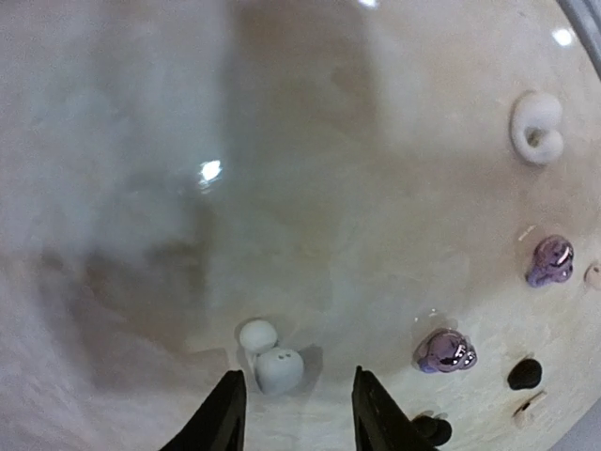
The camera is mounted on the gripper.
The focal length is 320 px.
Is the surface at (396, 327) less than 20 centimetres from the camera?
yes
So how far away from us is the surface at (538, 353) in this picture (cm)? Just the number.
14.9
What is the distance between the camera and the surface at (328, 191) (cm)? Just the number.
9.8
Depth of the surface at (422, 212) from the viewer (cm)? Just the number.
10.4
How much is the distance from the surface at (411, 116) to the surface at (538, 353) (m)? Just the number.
0.172
